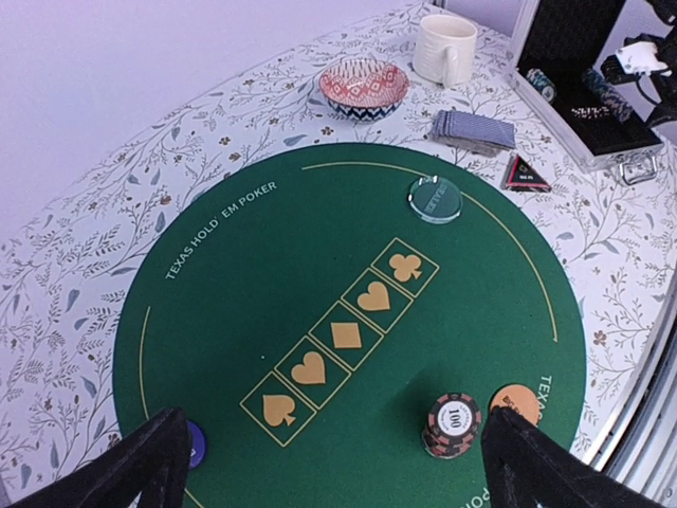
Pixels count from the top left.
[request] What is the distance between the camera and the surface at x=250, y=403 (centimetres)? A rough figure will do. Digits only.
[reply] 29
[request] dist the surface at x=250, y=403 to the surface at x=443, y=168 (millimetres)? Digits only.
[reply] 334
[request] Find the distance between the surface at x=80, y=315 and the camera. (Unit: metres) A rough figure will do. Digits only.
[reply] 0.34
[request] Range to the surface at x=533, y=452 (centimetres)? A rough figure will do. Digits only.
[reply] 7
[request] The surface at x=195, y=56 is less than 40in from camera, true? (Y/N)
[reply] Y
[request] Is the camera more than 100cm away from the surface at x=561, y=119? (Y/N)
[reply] N
